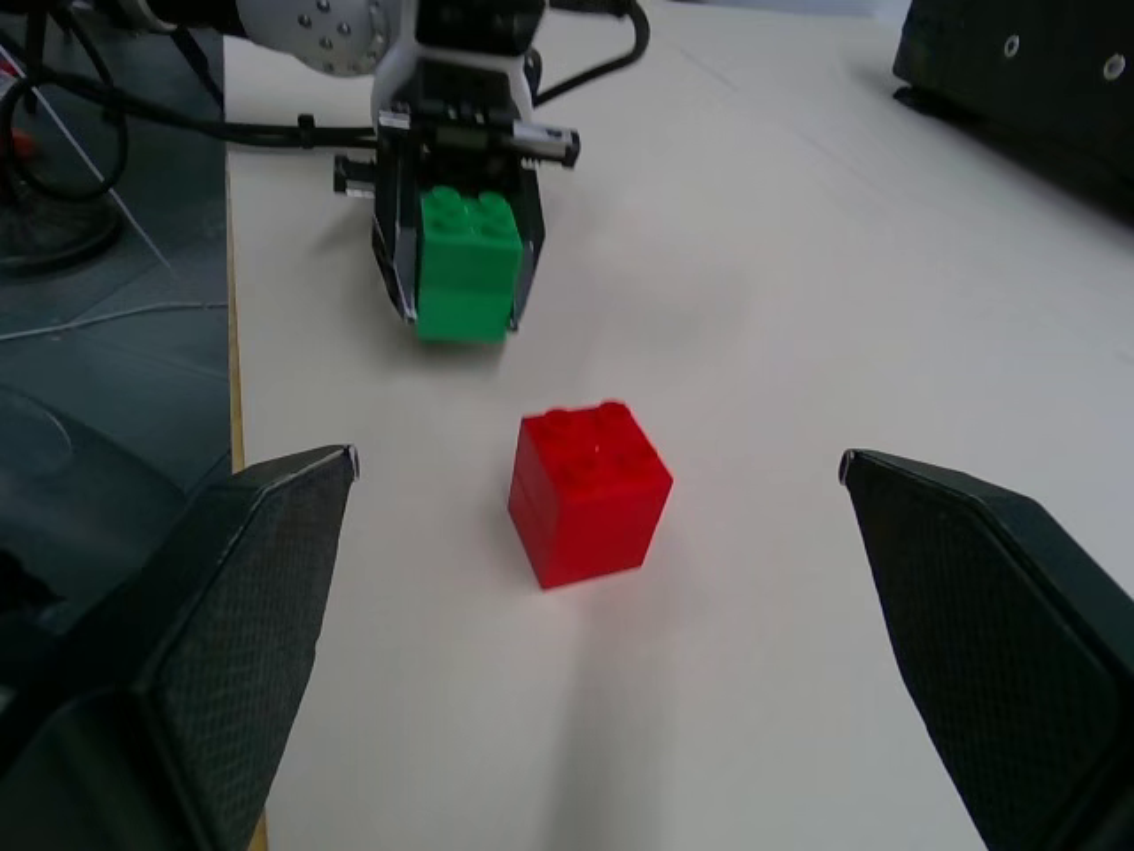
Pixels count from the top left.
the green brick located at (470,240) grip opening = 3.0 cm
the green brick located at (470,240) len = 4.6 cm
